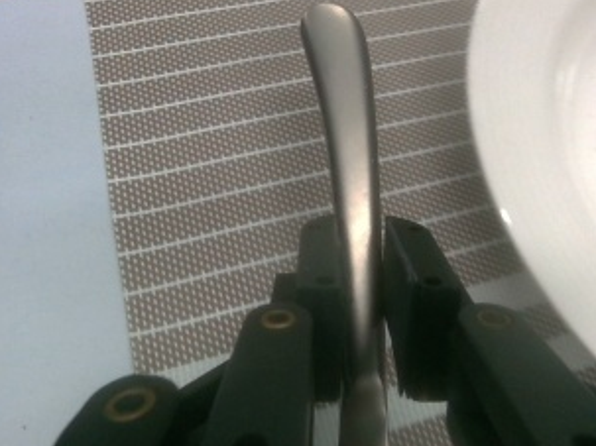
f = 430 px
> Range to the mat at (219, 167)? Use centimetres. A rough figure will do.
15 cm
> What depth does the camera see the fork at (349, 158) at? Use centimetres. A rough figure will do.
10 cm
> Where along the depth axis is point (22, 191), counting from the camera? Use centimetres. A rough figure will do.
14 cm
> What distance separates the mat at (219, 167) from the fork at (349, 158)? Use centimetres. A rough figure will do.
6 cm
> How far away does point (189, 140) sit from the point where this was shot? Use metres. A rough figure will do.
0.15 m
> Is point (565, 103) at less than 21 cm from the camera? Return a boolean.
True
